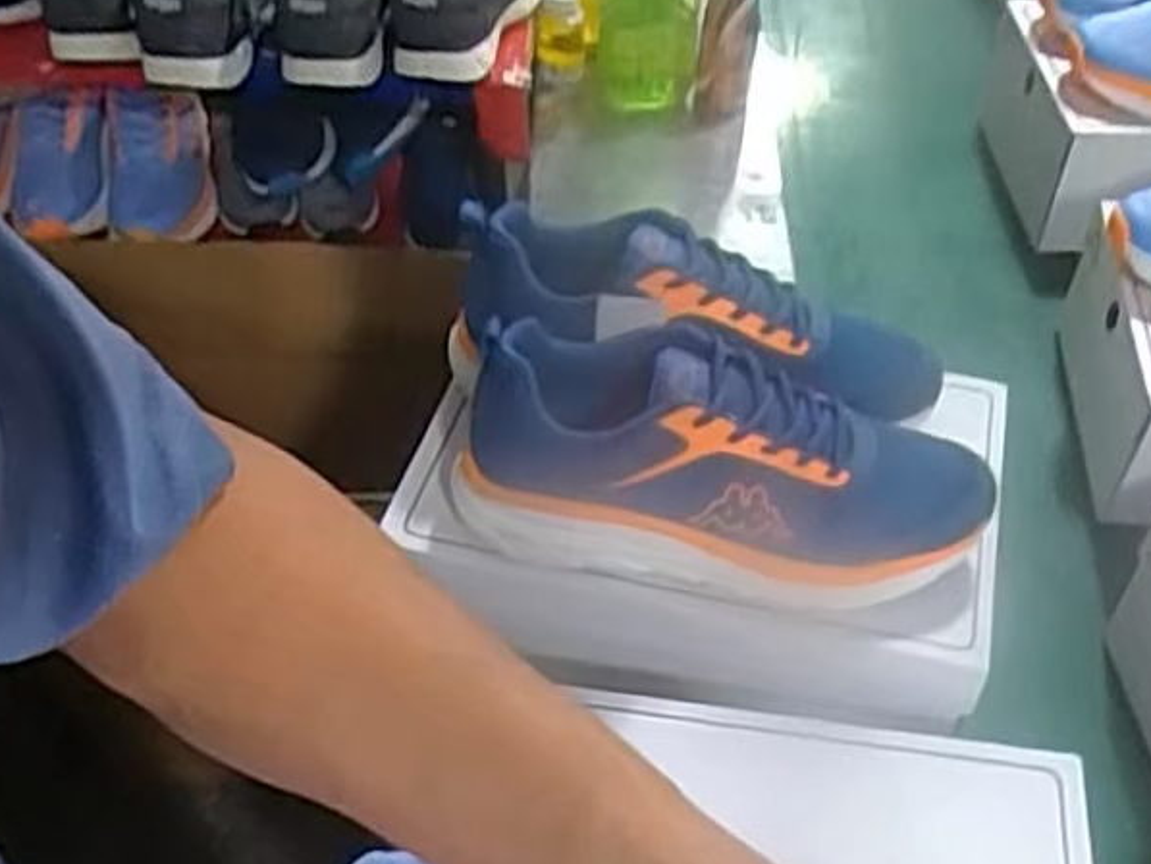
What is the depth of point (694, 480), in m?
0.62
